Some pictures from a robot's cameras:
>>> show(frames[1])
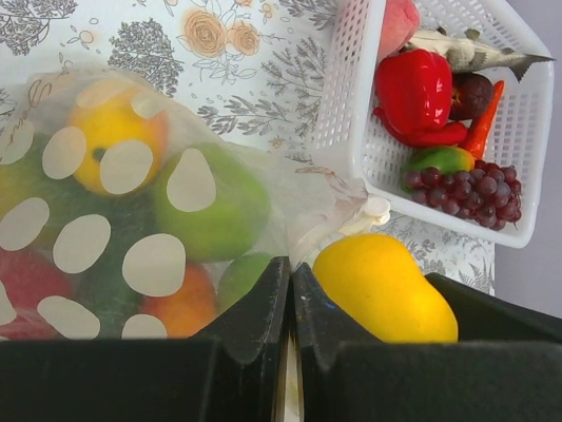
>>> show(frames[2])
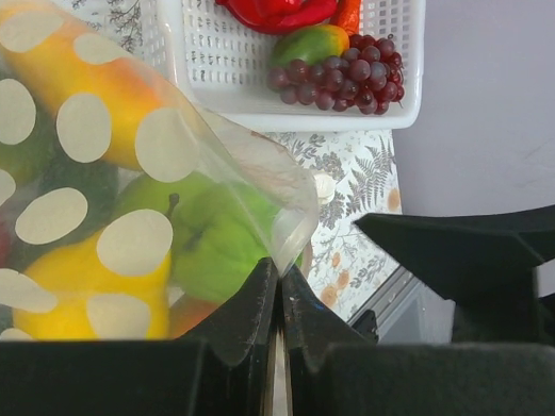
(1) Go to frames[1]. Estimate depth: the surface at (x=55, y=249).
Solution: around 22 cm
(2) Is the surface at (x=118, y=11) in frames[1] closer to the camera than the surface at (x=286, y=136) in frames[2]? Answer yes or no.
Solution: yes
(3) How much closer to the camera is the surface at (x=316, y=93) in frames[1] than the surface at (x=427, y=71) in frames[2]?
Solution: 20 cm
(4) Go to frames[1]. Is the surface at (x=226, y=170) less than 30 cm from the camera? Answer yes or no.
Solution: yes
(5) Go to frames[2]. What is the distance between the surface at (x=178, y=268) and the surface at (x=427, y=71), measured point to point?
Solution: around 60 cm
